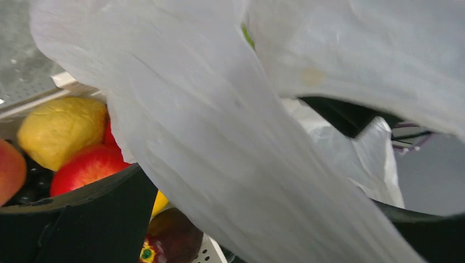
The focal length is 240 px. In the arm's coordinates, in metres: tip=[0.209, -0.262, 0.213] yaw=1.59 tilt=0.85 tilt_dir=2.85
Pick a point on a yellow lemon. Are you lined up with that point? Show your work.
Yellow lemon: at (62, 127)
Where the gripper would land, going straight down: (181, 132)
Offset right in the picture ≈ -0.126 m
Offset up in the picture ≈ 0.013 m
Picture right, in the arm's axes = (cos(yaw), sin(yaw)) = (cos(1.59), sin(1.59)) = (-0.019, 1.000)
Picture up, in the arm's axes = (-sin(yaw), cos(yaw)) = (-1.000, -0.019)
Move = offset right × picture right + offset up × picture up = -0.126 × (-0.019, 1.000) + 0.013 × (-1.000, -0.019) = (-0.011, -0.126) m
Goal = tip + move = (0.209, -0.262) + (-0.011, -0.126) = (0.198, -0.388) m
Length of the move = √((-0.011)² + (-0.126)²) = 0.126 m
Lined up (within 0.02 m)? 0.126 ≥ 0.02, so no
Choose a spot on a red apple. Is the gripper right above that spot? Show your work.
Red apple: at (97, 161)
Where the gripper would land, going straight down: (181, 132)
Offset right in the picture ≈ -0.086 m
Offset up in the picture ≈ -0.013 m
Picture right, in the arm's axes = (cos(yaw), sin(yaw)) = (cos(1.59), sin(1.59)) = (-0.019, 1.000)
Picture up, in the arm's axes = (-sin(yaw), cos(yaw)) = (-1.000, -0.019)
Move = offset right × picture right + offset up × picture up = -0.086 × (-0.019, 1.000) + (-0.013) × (-1.000, -0.019) = (0.015, -0.086) m
Goal = tip + move = (0.209, -0.262) + (0.015, -0.086) = (0.224, -0.348) m
Length of the move = √(0.015² + (-0.086)²) = 0.087 m
Lined up (within 0.02 m)? 0.087 ≥ 0.02, so no
